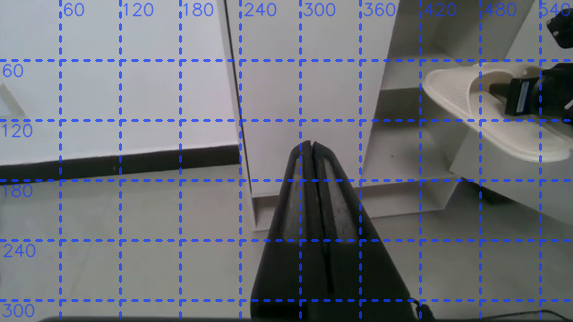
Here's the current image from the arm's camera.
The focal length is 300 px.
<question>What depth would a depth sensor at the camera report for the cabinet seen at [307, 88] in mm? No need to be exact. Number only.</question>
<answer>446</answer>
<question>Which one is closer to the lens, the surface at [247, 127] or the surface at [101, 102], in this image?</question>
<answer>surface at [247, 127]</answer>
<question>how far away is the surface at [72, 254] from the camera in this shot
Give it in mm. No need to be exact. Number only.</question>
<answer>642</answer>
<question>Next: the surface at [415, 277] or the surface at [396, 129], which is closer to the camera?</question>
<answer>surface at [415, 277]</answer>
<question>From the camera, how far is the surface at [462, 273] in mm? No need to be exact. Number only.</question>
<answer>622</answer>
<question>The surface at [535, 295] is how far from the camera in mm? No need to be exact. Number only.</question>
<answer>592</answer>
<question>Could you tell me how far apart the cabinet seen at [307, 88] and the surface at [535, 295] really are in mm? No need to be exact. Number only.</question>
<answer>625</answer>
